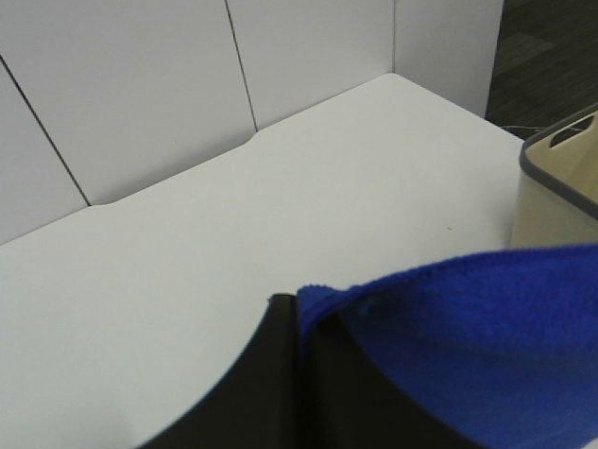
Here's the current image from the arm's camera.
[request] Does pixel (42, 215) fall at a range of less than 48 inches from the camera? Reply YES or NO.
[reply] YES
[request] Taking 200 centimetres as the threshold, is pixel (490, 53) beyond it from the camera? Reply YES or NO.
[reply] NO
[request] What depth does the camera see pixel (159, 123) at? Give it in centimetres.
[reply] Estimated at 94.2 centimetres.
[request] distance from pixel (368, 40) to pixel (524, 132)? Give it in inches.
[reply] About 58.3 inches apart.
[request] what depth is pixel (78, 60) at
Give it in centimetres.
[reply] 79.1 centimetres from the camera.
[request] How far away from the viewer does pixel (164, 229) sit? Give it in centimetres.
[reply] It's 90.3 centimetres away.
